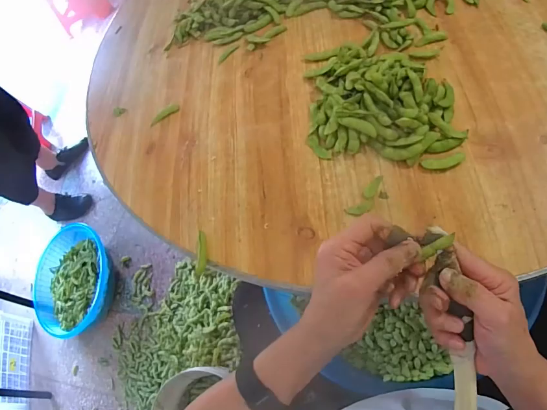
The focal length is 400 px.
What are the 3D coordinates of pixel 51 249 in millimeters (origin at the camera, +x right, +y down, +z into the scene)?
(-921, 141, 1443)

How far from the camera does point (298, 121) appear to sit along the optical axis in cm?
49.0

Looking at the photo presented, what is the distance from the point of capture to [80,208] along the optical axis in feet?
5.229

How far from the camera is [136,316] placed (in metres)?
1.337

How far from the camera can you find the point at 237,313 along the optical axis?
70.0 centimetres

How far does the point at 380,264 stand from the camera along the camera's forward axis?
0.305 metres

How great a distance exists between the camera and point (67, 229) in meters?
1.473

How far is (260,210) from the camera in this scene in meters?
0.455

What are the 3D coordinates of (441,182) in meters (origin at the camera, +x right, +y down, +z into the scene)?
(0.179, -0.027, 0.402)

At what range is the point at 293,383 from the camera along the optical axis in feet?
1.068

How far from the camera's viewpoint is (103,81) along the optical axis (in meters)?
0.676

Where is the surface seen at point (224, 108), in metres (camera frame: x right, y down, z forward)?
(-0.071, -0.133, 0.541)
